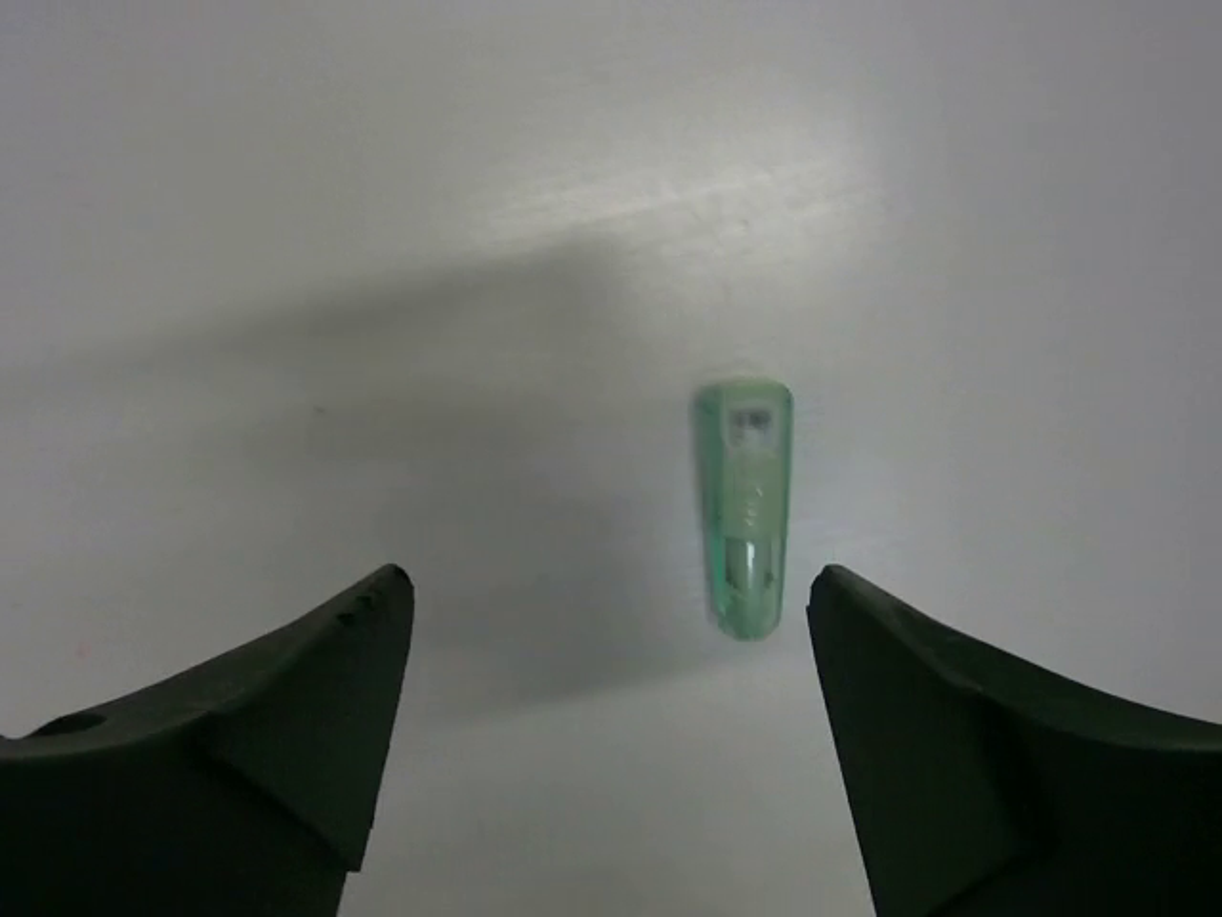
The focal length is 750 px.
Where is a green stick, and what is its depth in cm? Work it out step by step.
Pixel: (741, 507)
Endpoints: (743, 379), (743, 639)
Size in the image = 639 - 379 = 260 px
Real size ≈ 8.7 cm
Depth = focal length × real size / size in the image = 750 × 8.7 / 260 = 25.1 cm
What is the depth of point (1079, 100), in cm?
21.8
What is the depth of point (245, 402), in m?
0.224
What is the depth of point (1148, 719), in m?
0.072
